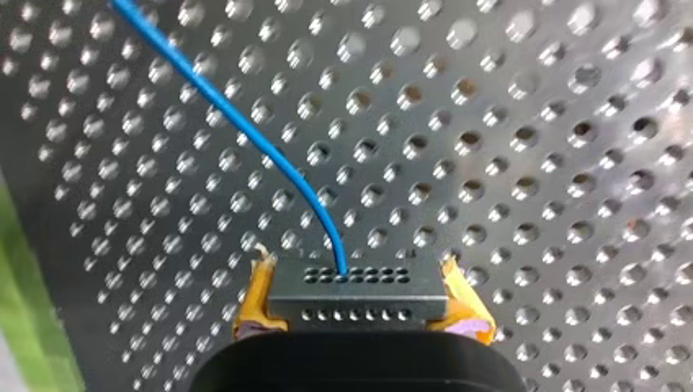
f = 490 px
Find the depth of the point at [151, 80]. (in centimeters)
Estimated at 20.4 cm.
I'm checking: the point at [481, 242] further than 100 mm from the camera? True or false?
true
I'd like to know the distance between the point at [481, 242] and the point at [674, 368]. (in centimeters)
Straight line: 10.1 cm.
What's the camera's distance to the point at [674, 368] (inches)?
That's 8.3 in.
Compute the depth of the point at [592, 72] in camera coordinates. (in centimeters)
It's about 17.2 cm away.
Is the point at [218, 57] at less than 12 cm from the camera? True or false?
false
